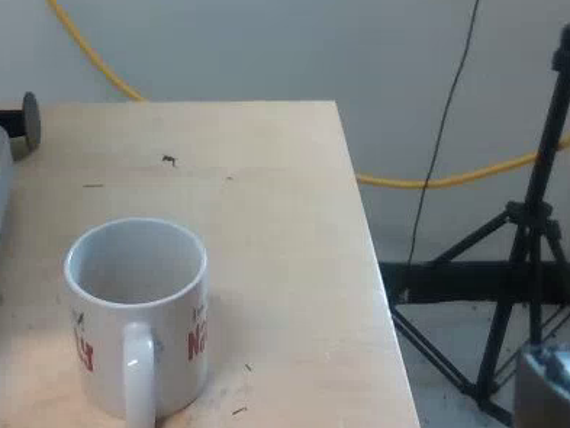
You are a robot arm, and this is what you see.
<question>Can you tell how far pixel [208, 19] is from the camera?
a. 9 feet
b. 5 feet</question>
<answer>b.</answer>
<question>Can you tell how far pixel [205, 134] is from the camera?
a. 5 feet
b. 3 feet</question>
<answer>b.</answer>
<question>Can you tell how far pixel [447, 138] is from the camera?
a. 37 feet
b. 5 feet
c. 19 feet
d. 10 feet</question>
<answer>b.</answer>
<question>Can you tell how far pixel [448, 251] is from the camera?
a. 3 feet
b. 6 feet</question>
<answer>b.</answer>
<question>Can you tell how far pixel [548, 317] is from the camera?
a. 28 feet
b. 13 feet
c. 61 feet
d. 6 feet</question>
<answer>d.</answer>
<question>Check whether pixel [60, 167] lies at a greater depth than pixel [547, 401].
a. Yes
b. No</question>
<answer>a.</answer>
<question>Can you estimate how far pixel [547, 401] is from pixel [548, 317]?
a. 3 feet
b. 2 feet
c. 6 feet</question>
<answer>c.</answer>
